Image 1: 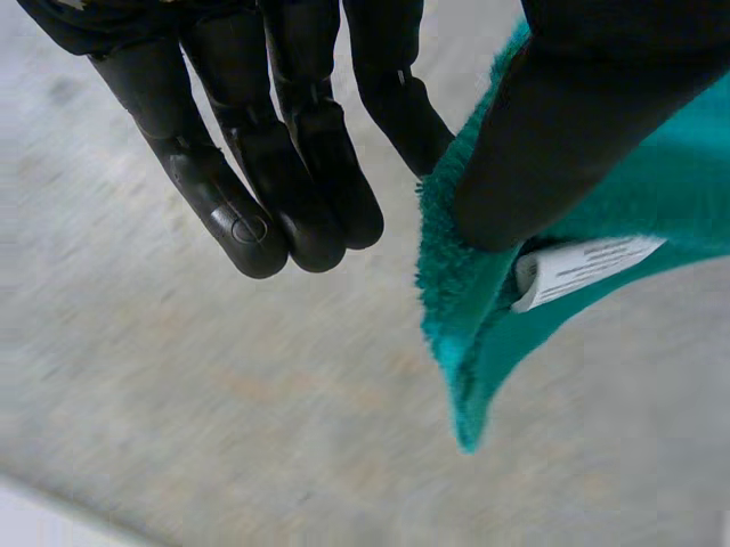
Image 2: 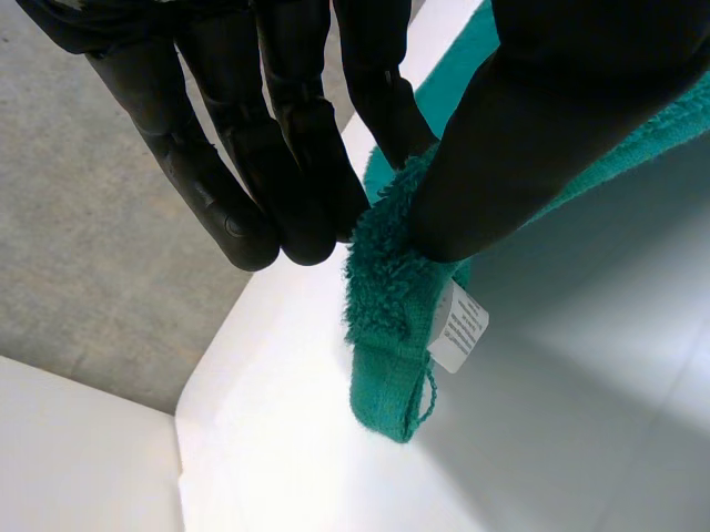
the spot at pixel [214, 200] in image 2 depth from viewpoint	12 centimeters
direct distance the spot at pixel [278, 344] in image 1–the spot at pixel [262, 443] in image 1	12 centimeters
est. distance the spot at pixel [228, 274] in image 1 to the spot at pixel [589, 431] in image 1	47 centimeters
